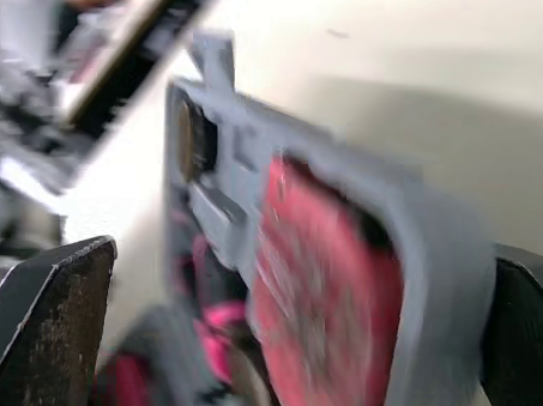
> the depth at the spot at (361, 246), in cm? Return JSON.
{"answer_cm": 7.7}
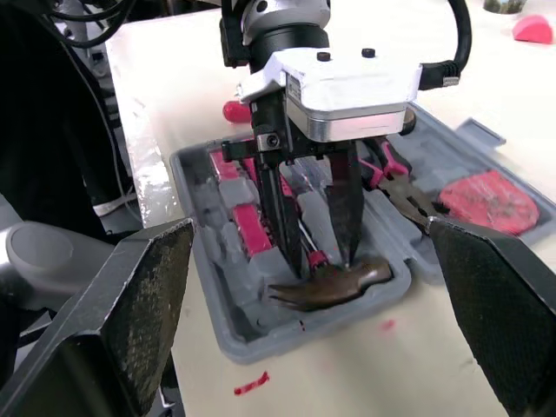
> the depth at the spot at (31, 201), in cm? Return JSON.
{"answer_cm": 81.5}
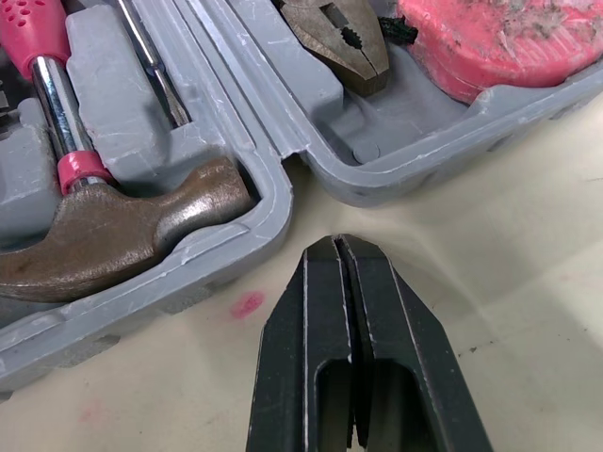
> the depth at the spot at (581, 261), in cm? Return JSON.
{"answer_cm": 10.1}
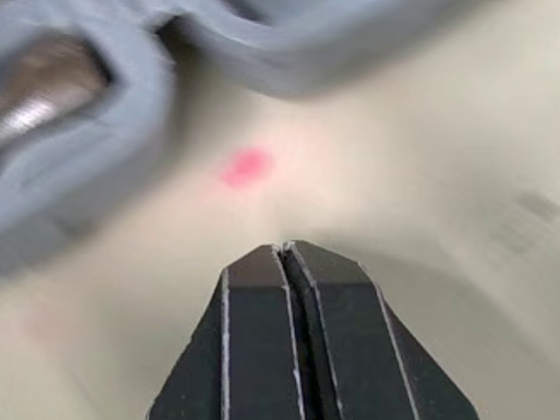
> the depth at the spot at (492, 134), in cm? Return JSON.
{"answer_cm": 11.9}
